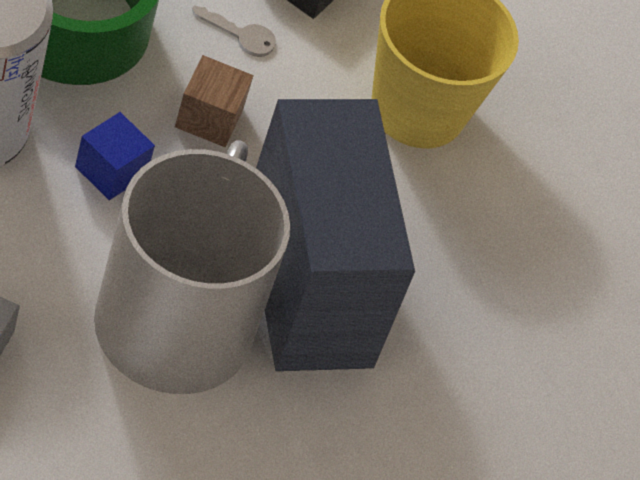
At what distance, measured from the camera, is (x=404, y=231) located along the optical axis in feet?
4.45

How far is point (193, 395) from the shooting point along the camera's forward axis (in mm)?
1386

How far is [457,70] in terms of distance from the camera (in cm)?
153.3

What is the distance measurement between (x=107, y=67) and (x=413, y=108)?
17.7 cm

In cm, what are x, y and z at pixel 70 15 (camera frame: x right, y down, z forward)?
(-14.6, -13.2, 151.8)

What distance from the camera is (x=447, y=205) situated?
1.50m

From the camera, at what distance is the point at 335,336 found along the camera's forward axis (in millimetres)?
1384

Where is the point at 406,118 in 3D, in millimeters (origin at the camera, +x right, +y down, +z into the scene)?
(50, -70, 1491)

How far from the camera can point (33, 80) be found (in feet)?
4.58

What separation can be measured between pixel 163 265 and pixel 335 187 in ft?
0.40

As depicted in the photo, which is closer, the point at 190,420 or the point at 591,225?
the point at 190,420

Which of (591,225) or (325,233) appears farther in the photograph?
(591,225)

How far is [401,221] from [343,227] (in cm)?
3.2

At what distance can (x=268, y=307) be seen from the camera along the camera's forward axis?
1.42 m

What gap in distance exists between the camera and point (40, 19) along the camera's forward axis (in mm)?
1369

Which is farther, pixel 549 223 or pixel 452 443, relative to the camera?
pixel 549 223

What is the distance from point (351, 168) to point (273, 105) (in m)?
0.15
